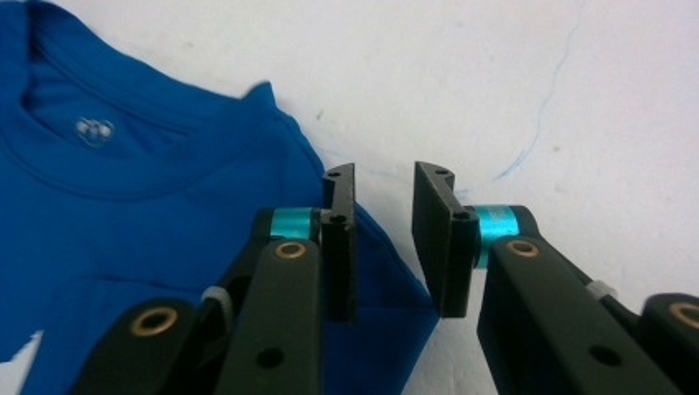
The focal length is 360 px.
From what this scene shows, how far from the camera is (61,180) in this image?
0.433 ft

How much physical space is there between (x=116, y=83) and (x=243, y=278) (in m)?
0.13

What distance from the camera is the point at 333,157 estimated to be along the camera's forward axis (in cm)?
13.2

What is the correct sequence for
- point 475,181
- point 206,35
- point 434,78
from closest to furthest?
point 475,181, point 434,78, point 206,35

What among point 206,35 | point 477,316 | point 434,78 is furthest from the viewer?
point 206,35

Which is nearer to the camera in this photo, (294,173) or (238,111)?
(294,173)

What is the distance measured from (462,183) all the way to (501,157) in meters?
0.02

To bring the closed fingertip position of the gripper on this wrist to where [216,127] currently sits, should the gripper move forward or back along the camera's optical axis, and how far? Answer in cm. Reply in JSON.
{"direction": "forward", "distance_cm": 1.8}

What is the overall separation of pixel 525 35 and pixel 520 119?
4.4cm

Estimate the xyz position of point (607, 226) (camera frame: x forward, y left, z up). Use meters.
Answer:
(0.113, -0.082, -0.009)

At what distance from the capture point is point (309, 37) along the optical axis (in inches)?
6.29

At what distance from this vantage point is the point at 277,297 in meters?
0.06

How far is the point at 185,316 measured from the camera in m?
0.06

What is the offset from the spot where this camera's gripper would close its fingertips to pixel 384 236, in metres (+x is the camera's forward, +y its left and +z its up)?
(0.000, -0.002, -0.006)

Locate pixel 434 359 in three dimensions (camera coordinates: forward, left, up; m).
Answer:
(0.097, -0.023, -0.044)

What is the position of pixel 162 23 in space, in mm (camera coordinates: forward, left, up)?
(172, 90, 84)

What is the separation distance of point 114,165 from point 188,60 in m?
0.06

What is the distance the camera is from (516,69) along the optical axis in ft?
0.47

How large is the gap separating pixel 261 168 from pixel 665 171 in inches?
5.31

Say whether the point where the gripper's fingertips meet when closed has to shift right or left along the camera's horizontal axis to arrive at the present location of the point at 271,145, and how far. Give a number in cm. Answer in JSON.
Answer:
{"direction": "left", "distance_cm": 3.5}

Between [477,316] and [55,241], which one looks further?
[55,241]

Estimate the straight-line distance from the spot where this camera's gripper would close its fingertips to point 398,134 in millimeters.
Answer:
38

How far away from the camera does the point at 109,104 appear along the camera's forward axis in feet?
0.48

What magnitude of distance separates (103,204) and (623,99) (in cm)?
19.3

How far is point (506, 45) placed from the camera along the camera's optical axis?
0.485 feet

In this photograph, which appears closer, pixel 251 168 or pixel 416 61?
pixel 251 168

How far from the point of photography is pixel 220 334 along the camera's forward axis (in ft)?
0.20
